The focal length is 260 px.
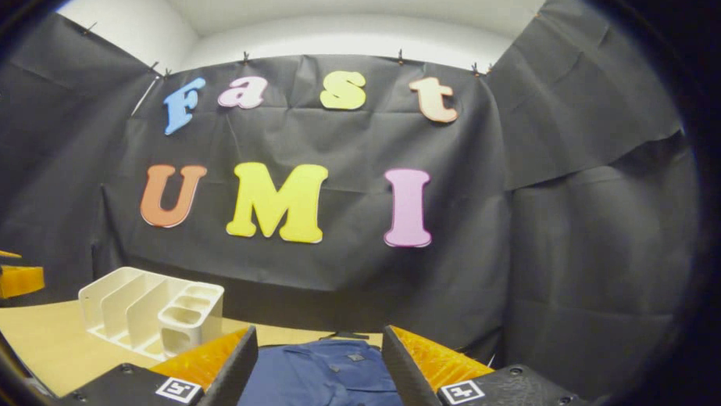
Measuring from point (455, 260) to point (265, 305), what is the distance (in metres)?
0.686

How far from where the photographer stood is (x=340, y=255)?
819mm

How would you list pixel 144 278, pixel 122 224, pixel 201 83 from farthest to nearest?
1. pixel 201 83
2. pixel 122 224
3. pixel 144 278

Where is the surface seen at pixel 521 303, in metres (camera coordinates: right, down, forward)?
(0.555, 0.337, 0.665)

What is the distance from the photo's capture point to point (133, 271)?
0.510m

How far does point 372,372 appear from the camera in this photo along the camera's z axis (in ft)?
1.329

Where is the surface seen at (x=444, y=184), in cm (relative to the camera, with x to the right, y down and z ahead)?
(30.6, -8.4, 89.5)

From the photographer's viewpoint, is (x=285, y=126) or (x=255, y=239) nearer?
(x=255, y=239)

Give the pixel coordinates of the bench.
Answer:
(57, 339)

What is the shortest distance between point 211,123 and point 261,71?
423 millimetres

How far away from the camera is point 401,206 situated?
2.813ft

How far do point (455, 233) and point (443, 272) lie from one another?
0.526 feet

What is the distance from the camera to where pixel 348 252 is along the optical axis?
32.36 inches

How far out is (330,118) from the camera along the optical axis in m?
1.006

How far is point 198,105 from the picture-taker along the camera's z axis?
3.291ft

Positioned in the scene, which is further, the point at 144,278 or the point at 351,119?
the point at 351,119

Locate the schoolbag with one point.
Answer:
(323, 382)

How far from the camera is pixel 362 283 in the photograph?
2.641 ft

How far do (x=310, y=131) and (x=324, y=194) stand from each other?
314 millimetres

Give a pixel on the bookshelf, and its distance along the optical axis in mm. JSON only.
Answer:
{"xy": [151, 312], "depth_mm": 413}
